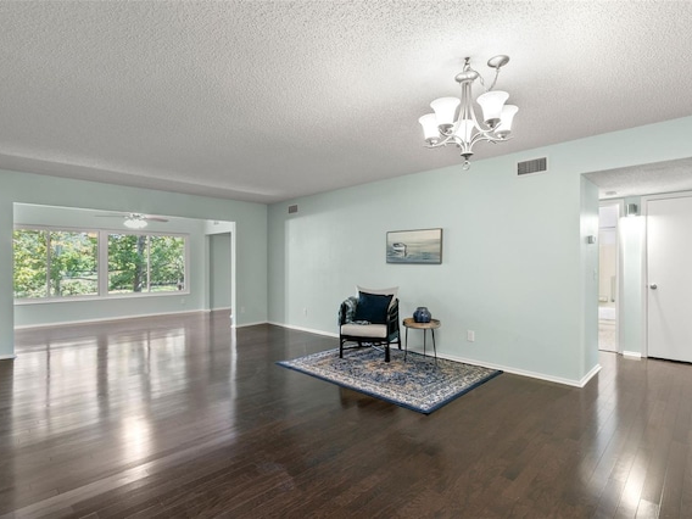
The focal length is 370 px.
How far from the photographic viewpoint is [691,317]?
178 inches

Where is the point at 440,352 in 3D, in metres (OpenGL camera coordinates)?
(1.27, -1.25, -4.89)

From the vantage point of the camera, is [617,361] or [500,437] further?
[617,361]

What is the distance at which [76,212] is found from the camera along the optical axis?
26.1ft

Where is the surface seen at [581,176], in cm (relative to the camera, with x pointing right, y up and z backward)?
(246, 87, -378)

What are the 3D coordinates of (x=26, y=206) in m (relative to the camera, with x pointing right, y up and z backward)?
(-6.24, 1.03, -7.26)

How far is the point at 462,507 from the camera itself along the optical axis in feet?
6.35

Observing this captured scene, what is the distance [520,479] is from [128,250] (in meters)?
9.16

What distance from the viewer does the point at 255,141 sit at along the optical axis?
3.89 m

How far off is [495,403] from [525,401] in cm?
31

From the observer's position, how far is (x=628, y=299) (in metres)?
5.02

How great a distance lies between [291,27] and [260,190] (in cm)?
461

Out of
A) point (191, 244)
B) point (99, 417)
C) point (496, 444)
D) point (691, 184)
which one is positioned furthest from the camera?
point (191, 244)

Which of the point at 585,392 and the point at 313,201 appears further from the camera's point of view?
the point at 313,201

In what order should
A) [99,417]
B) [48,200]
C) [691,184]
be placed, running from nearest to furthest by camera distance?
[99,417] → [691,184] → [48,200]

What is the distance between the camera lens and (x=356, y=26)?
194 cm

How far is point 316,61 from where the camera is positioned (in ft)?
7.55

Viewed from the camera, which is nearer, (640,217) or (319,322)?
(640,217)

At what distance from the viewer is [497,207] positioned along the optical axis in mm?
4375

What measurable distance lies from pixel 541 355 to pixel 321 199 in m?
4.29

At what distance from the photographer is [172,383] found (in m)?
3.95

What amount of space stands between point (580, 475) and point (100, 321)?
903 centimetres

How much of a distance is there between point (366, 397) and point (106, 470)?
6.78ft
